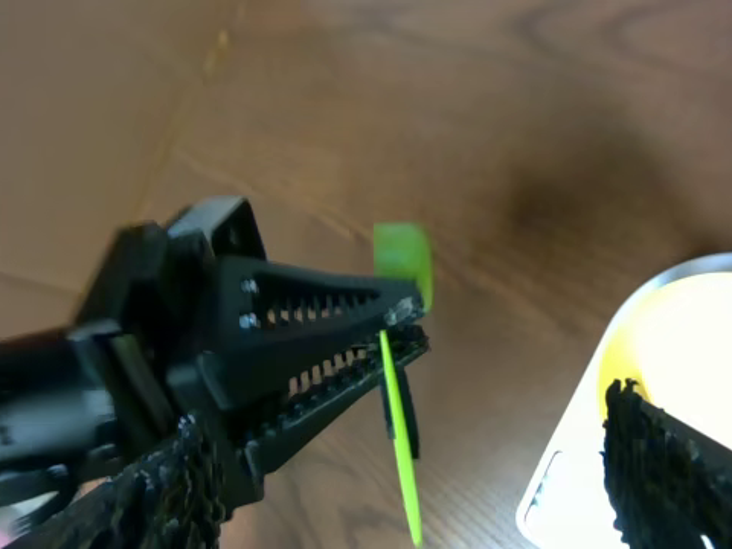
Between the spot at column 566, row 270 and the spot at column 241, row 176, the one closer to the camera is the spot at column 566, row 270.
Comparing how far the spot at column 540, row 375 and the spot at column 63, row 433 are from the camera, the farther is the spot at column 540, row 375.
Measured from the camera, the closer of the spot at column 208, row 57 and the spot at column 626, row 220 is the spot at column 626, row 220.
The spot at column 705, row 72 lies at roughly 34.1 cm from the camera.
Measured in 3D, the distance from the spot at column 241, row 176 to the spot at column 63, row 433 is 52.5 cm.
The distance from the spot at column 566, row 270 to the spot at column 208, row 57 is 67.1 cm.
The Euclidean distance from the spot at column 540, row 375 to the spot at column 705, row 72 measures 25.1 cm.
